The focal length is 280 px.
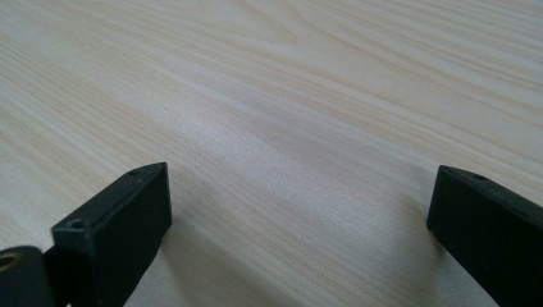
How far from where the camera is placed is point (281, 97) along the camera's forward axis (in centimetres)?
12.5

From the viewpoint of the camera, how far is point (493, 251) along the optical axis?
6.2cm

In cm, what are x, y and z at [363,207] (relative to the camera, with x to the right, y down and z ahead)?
(3.4, 2.0, 10.2)

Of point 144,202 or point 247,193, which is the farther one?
point 247,193

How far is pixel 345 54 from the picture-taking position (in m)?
0.14

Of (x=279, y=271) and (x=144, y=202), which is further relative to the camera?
(x=279, y=271)

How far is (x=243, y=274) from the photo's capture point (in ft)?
0.30

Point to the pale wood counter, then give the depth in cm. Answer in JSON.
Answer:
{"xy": [288, 96], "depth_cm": 12.5}

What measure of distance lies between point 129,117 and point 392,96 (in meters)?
0.12

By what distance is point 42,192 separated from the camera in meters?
0.10

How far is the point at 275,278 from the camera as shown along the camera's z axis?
9.2cm

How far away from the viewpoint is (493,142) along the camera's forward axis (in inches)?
4.47

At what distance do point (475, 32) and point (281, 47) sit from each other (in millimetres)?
102

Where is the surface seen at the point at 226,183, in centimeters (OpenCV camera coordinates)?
(-1.7, 1.2, 10.7)

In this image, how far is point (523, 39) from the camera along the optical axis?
140 millimetres

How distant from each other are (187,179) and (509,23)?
0.590 feet

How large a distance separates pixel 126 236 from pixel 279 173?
0.196 feet

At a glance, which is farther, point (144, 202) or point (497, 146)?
point (497, 146)
